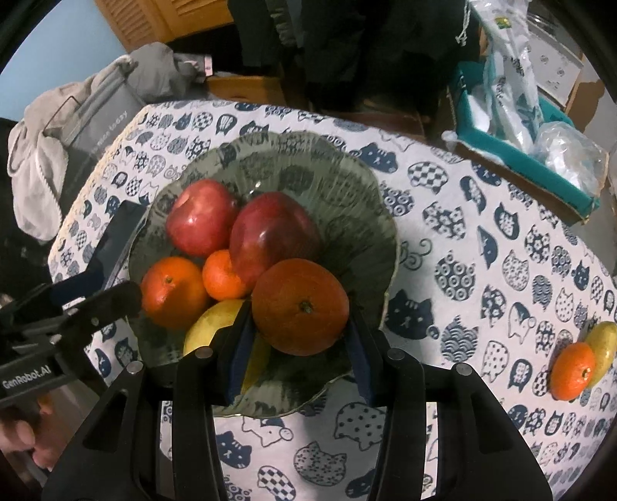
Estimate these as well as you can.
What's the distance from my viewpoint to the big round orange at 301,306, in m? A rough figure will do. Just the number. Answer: 0.09
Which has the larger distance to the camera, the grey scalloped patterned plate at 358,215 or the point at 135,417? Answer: grey scalloped patterned plate at 358,215
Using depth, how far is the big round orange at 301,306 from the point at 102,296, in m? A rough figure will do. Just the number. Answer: 0.11
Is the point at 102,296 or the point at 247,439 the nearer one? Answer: point at 102,296
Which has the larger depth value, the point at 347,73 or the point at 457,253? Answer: point at 347,73
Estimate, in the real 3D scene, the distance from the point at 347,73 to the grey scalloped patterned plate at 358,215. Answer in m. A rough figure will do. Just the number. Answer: 0.35
